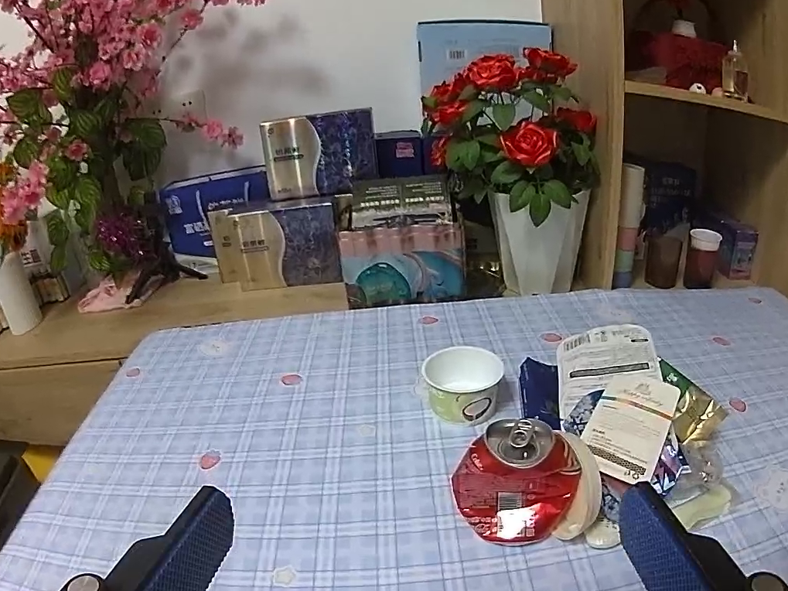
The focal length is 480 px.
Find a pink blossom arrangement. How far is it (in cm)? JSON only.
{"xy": [57, 113], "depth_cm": 71.9}
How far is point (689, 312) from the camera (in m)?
0.703
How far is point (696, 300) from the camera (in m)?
0.735
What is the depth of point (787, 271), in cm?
75.1
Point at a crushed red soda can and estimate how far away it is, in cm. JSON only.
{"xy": [516, 479], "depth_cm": 32.7}
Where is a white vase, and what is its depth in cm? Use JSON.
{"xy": [538, 256], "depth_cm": 76.6}
